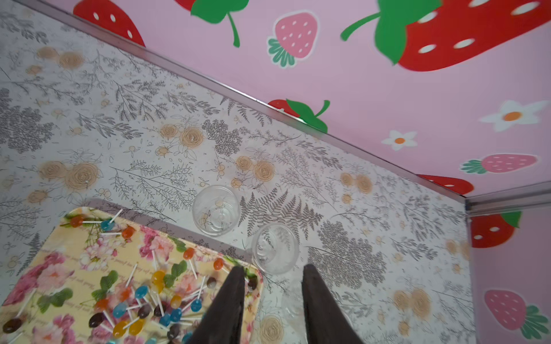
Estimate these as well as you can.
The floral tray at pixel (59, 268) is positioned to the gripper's left.
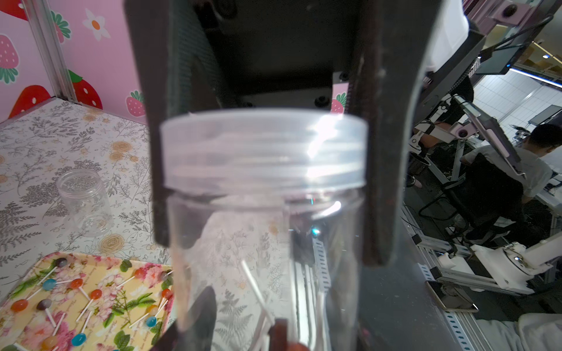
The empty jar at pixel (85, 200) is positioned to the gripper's left.
